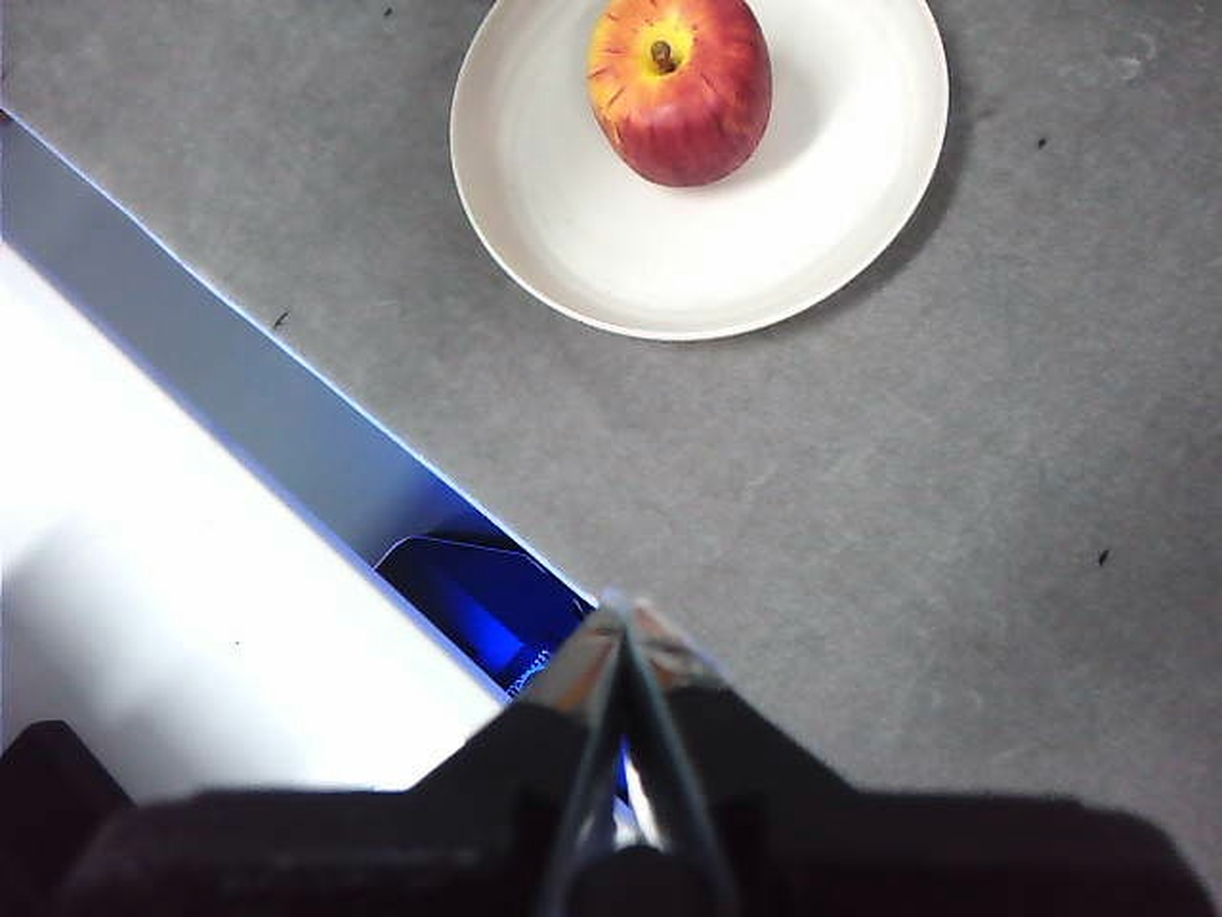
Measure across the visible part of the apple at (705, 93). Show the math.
True size ~ 6.7 cm
Edge pixels: (589, 93), (770, 93)
Size in pixels = 770 - 589 = 181 px
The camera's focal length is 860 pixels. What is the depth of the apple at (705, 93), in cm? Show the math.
Depth = focal length * true size / size in pixels = 860 * 6.7 / 181 = 31.8 cm
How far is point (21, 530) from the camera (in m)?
0.383
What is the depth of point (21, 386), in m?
0.399
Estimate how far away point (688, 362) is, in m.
0.352
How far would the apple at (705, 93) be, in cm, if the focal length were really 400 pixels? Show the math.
Depth = focal length * true size / size in pixels = 400 * 6.7 / 181 = 14.8 cm
